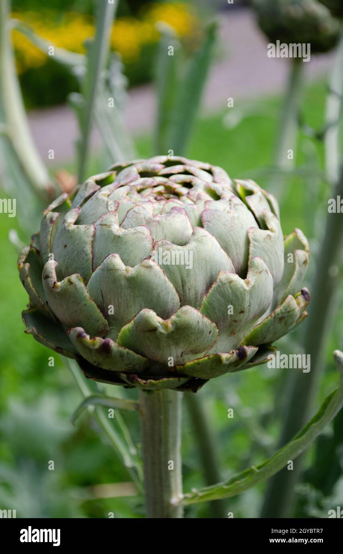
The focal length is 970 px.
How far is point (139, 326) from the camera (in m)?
0.344
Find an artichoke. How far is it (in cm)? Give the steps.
Position in the image: (164, 275)
Edges: (22, 279), (304, 271)
Size in the image = sqrt((304 - 22)^2 + (279 - 271)^2) = 282 px
True size ≈ 10.3 cm
Distance = focal length * true size / size in the image = 970 * 10.3 / 282 = 35.4 cm
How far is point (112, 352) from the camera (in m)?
0.345
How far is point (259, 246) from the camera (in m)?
0.358
